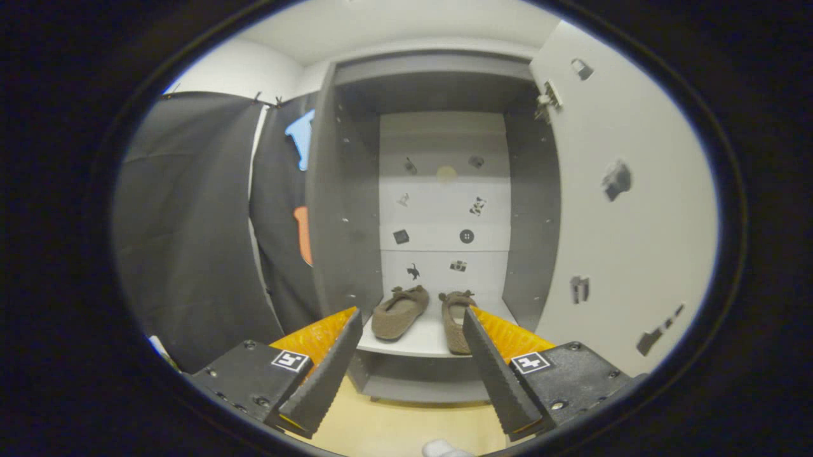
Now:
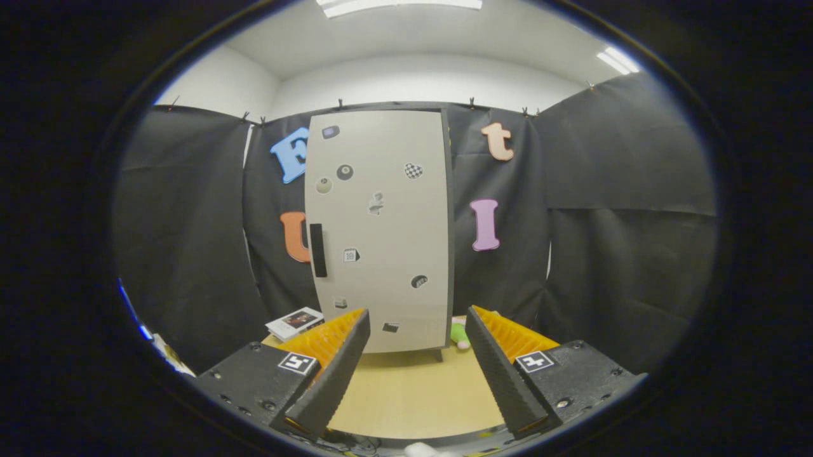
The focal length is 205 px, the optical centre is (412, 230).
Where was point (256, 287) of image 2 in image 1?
[266, 297]
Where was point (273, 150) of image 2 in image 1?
[288, 131]
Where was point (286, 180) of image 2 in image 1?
[302, 167]
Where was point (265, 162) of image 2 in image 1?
[279, 147]
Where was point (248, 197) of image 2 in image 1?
[256, 187]
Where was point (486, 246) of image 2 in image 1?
hidden
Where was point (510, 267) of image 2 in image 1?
hidden
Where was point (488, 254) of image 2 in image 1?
hidden
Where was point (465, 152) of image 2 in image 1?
hidden
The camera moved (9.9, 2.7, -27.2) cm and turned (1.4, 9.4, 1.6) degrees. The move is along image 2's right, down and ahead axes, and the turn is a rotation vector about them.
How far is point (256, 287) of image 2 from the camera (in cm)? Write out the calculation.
In image 1: (266, 297)
Lens distortion: too large to triangulate
Depth ≈ 90.0 cm
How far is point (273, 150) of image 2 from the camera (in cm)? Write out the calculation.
In image 1: (288, 131)
Lens distortion: too large to triangulate
Depth ≈ 94.7 cm
